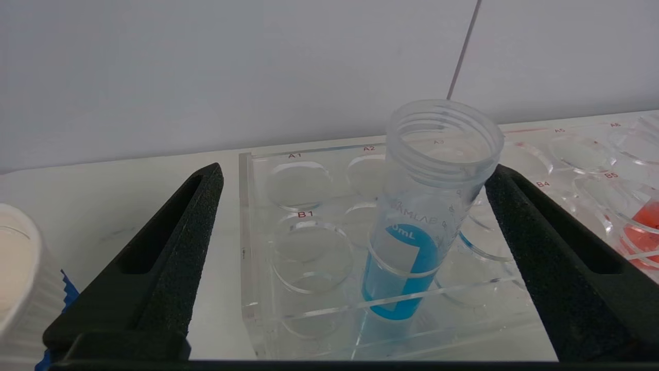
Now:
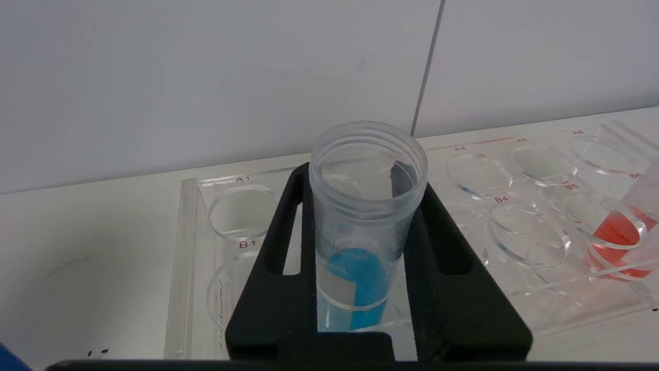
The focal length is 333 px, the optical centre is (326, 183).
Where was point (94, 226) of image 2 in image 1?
[136, 200]
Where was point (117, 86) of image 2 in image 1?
[164, 66]
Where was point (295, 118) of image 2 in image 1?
[329, 104]
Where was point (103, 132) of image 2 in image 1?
[147, 110]
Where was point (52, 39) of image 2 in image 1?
[110, 18]
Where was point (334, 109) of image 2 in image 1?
[368, 97]
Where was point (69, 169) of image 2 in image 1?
[112, 145]
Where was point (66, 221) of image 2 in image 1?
[110, 194]
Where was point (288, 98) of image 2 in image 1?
[324, 84]
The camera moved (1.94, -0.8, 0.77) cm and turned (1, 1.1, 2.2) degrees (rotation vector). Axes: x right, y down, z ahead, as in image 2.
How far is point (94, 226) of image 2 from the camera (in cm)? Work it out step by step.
In image 1: (136, 200)
Lens distortion: small
Corrected for the turn = (136, 200) rotated by (-1, -1.1, -2.2) degrees = (128, 214)
Shift in x = 128 - 94 = 34 px
Pixels from centre = 128 - 326 = -198 px
Depth = (focal length * move right - pixels from centre * move ahead) / shift = (333 * 1.94 - (-198) * 0.77) / 34 = (646.02 - (-152.46)) / 34 = 798.48 / 34 = 23.5 cm
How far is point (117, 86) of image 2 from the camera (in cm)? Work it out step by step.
In image 1: (164, 66)
Lens distortion: small
Corrected for the turn = (164, 66) rotated by (-1, -1.1, -2.2) degrees = (153, 78)
Shift in x = 153 - 117 = 36 px
Pixels from centre = 153 - 326 = -173 px
Depth = (focal length * move right - pixels from centre * move ahead) / shift = (333 * 1.94 - (-173) * 0.77) / 36 = (646.02 - (-133.21)) / 36 = 779.23 / 36 = 21.6 cm
